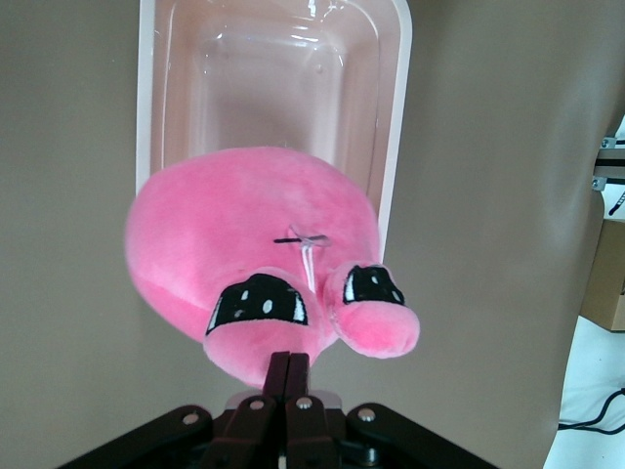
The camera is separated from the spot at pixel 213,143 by 0.462 m.
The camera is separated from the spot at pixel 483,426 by 0.629 m.
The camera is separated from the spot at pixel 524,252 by 0.573 m.
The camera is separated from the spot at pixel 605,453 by 0.692 m.
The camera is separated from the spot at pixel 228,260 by 0.215 m.
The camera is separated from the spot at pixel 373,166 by 0.392 m.
